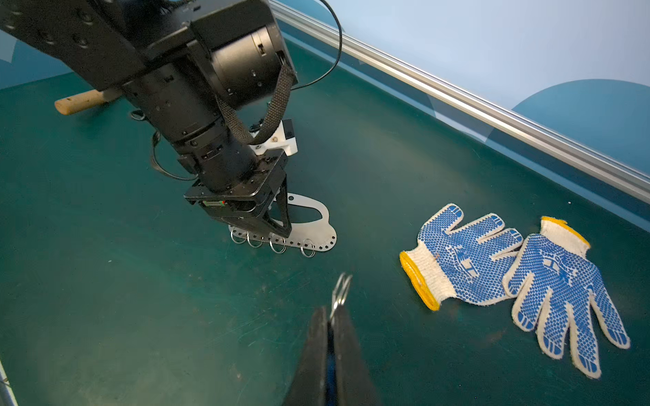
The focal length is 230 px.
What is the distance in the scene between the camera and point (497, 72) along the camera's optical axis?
0.444 meters

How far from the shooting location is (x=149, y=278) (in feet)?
0.912

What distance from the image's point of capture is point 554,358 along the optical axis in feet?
0.948

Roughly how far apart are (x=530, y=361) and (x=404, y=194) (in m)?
0.245

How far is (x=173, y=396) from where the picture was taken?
228mm

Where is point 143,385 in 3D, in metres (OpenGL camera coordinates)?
(-0.166, -0.156, -0.229)

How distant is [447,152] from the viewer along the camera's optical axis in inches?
19.18

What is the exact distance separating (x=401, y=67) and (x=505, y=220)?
354 millimetres

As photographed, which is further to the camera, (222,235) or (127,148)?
(127,148)

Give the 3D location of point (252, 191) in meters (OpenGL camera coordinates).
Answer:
(-0.066, 0.011, -0.214)

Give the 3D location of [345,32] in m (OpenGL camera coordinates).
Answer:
(0.056, 0.423, -0.584)

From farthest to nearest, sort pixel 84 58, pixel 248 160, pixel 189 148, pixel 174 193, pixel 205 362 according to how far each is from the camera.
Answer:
pixel 174 193
pixel 205 362
pixel 248 160
pixel 189 148
pixel 84 58

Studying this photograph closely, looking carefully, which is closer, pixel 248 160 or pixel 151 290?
pixel 248 160

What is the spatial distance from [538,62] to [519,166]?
193mm

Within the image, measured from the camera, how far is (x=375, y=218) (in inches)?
14.47

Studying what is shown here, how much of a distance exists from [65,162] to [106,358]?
287 mm

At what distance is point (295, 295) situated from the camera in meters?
0.289

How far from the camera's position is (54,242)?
286mm

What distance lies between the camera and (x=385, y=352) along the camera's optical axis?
0.269m

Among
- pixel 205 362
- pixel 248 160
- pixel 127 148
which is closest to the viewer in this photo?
pixel 248 160

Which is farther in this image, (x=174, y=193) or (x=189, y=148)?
(x=174, y=193)

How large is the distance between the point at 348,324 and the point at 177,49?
0.173m

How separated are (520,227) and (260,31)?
1.556 ft
